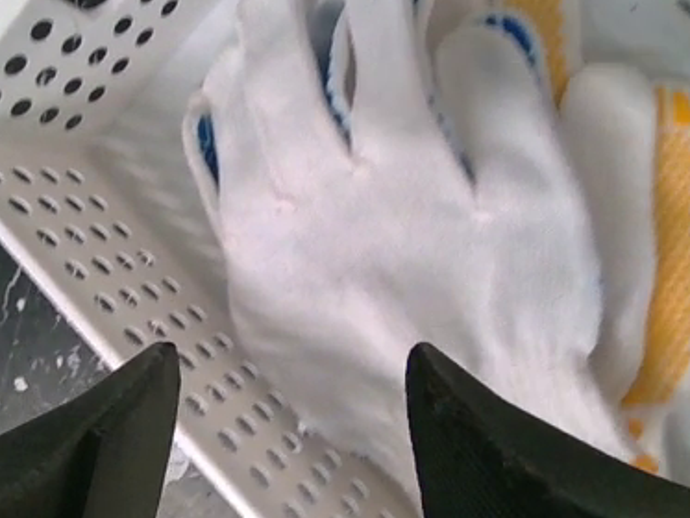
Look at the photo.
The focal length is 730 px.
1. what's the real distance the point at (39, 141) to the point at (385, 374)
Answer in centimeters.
15.6 centimeters or so.
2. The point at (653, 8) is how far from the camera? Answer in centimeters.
It's 25.6 centimeters away.
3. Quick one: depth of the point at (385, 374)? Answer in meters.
About 0.249 meters from the camera.
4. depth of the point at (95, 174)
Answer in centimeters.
I'd say 29.5 centimeters.
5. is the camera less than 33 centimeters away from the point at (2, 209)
yes
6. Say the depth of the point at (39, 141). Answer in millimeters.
269 millimeters.
